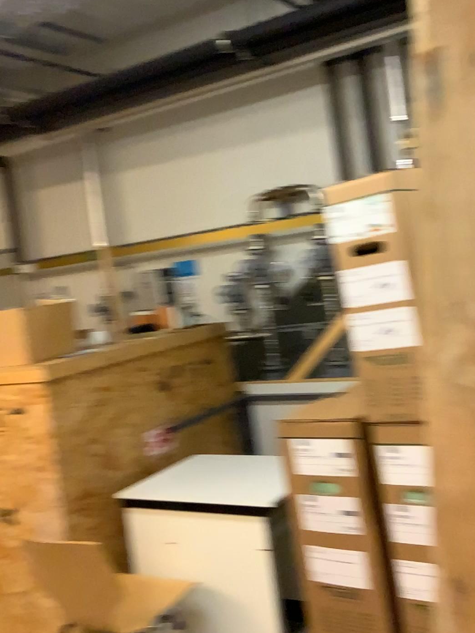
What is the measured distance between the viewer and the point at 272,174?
473cm

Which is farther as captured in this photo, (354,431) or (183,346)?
(183,346)

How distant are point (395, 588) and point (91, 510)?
1.80m

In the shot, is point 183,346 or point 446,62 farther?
point 183,346

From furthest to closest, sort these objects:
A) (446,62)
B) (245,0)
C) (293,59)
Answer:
(293,59), (245,0), (446,62)

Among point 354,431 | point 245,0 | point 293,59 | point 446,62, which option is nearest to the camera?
point 446,62

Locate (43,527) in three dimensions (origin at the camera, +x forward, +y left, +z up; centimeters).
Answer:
(335, 86, -94)

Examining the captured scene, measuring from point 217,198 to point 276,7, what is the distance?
1575mm

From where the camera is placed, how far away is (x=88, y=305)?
3.44 m

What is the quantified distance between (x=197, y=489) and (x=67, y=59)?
2796 mm

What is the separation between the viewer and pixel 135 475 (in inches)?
136

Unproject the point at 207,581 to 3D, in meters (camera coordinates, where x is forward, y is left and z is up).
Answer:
(2.98, 0.12, -1.05)

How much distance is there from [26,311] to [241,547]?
1.46 meters

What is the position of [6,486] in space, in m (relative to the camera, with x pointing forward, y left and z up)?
(3.24, 1.00, -0.73)

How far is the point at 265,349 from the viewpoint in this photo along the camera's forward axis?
13.3 ft

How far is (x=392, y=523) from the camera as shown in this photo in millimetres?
1892

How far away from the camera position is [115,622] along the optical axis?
9.14ft

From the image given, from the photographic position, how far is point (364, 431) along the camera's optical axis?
6.28ft

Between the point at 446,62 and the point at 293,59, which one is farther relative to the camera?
the point at 293,59

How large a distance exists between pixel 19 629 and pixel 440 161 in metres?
2.98

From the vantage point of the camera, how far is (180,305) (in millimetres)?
4532

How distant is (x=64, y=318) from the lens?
3.47 metres

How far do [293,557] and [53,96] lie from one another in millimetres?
3066
